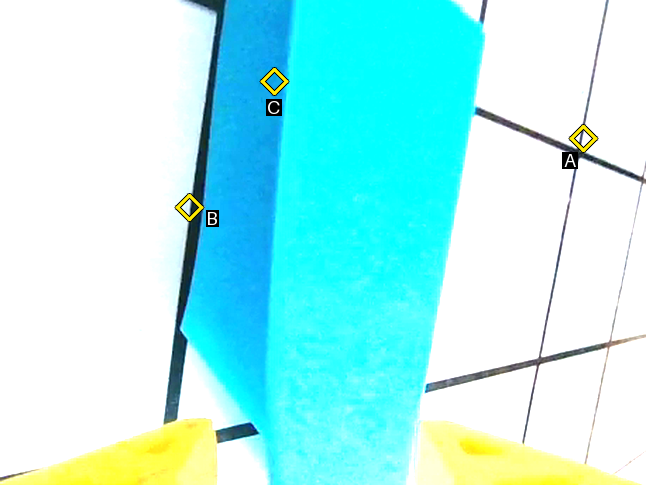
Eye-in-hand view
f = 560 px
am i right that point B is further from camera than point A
no
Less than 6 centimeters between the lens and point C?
no
